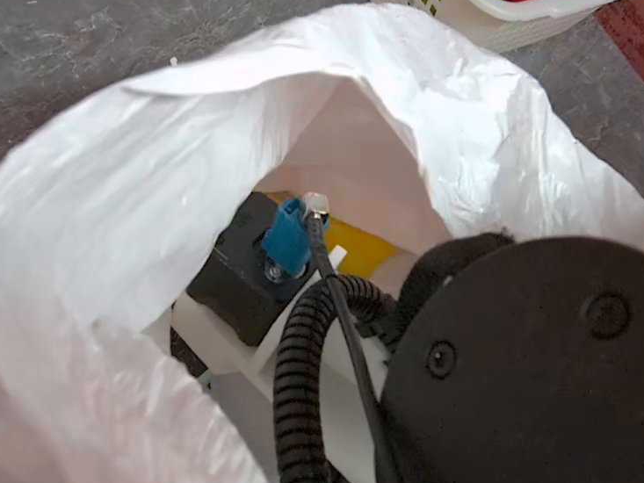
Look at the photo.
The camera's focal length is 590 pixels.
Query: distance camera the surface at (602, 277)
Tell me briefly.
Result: I'd estimate 8.5 cm.
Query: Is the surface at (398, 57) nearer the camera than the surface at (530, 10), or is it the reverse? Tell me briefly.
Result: The surface at (398, 57) is closer to the camera.
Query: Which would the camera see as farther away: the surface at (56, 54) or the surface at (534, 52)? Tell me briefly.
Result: The surface at (534, 52), I'd say.
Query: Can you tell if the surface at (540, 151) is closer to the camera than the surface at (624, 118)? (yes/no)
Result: Yes.
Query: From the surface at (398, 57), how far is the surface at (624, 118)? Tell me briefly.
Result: Roughly 49.8 cm in a straight line.
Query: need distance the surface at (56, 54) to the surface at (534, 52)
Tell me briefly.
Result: That's roughly 41.8 cm.
